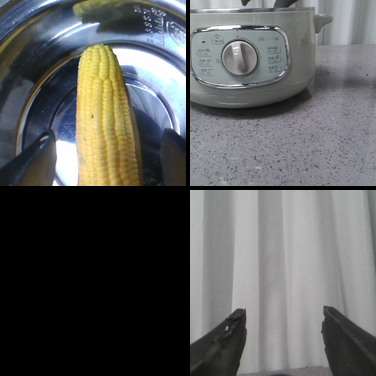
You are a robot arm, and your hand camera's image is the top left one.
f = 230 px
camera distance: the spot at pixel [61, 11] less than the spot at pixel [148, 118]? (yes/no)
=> Yes
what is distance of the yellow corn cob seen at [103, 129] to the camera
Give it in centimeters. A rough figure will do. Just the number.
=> 16
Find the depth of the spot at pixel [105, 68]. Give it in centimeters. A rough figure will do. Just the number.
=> 19
